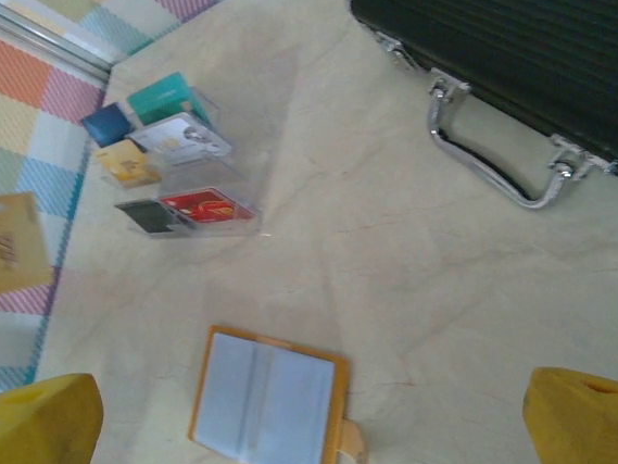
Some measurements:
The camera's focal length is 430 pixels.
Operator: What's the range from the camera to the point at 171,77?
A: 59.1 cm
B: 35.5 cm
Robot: B
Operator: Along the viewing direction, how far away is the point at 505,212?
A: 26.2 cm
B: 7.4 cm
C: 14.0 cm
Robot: A
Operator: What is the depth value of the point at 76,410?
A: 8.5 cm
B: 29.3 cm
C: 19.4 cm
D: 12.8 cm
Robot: A
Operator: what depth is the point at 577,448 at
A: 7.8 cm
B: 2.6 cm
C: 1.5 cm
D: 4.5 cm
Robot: A
